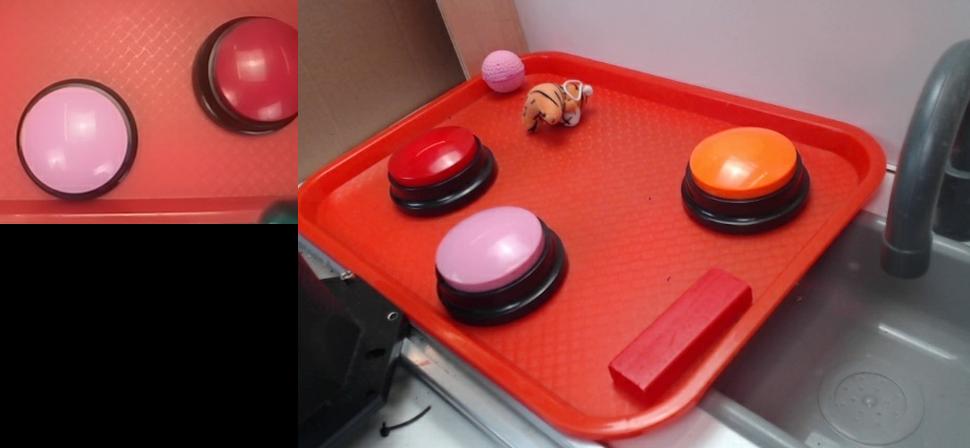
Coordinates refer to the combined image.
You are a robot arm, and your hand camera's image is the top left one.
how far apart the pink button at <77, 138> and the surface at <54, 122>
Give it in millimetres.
about 18 mm
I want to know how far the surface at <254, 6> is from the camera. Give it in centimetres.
about 30.4 cm
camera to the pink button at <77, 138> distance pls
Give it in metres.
about 0.247 m
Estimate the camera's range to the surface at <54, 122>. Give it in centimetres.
about 24.7 cm
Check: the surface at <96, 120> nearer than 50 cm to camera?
yep
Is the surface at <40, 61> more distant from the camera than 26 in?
nope
